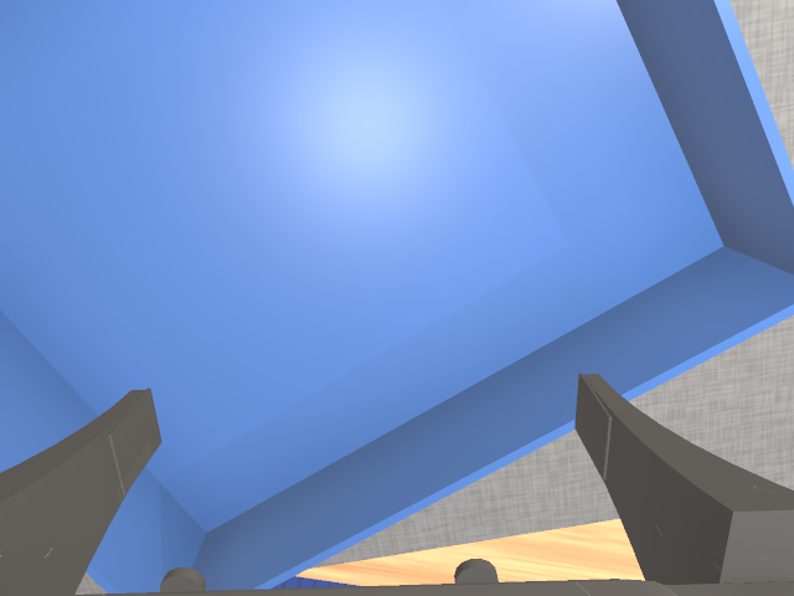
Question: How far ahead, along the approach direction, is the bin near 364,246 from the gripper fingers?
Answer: 14.4 cm

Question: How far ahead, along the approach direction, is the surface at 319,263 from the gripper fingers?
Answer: 14.4 cm

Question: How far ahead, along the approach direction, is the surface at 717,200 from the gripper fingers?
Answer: 13.5 cm

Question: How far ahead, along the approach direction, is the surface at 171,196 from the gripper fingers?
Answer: 14.3 cm

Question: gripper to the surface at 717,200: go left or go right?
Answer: right

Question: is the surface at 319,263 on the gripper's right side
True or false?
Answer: false

